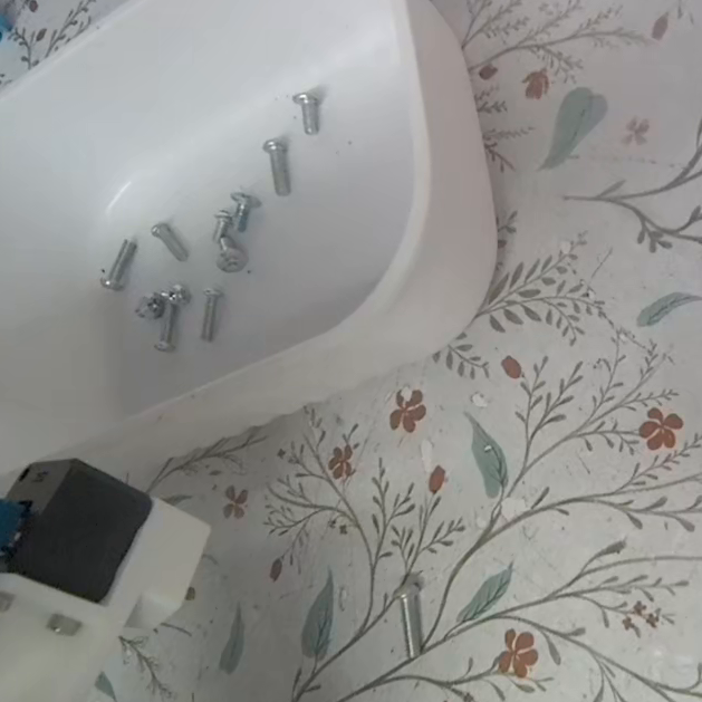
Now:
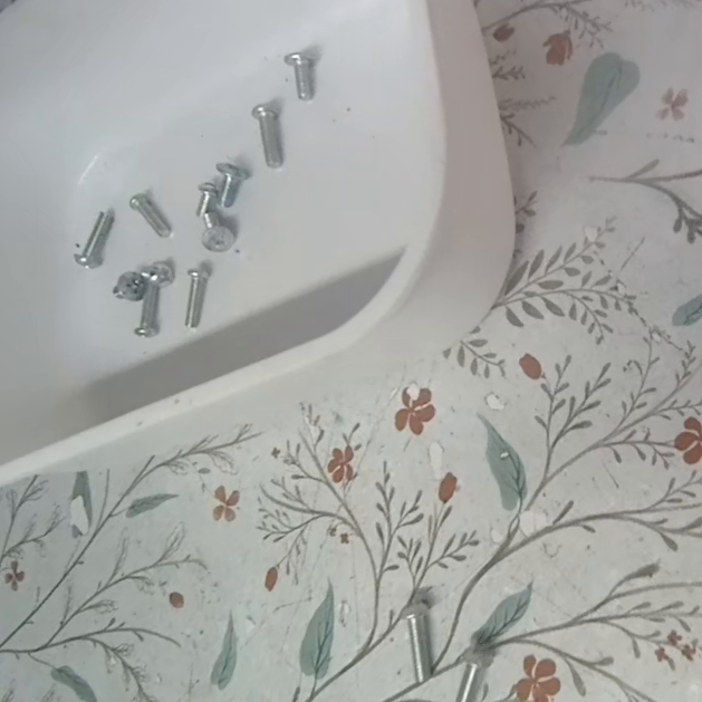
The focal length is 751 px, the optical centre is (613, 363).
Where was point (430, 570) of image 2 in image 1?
[420, 556]
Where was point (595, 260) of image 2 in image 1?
[568, 270]
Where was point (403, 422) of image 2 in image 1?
[397, 421]
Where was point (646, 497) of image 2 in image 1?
[614, 481]
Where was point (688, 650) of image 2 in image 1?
[652, 618]
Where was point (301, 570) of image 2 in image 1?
[304, 561]
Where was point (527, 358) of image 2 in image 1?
[508, 360]
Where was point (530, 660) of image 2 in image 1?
[511, 633]
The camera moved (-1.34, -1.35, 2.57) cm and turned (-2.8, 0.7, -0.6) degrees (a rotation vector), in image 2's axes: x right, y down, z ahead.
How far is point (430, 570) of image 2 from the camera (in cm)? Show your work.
In image 1: (420, 556)
Lens distortion: small, but non-square pixels can throw off triangulation
Depth ~ 25.9 cm
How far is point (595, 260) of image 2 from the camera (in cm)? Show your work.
In image 1: (568, 270)
Lens distortion: small, but non-square pixels can throw off triangulation
Depth ~ 25.0 cm
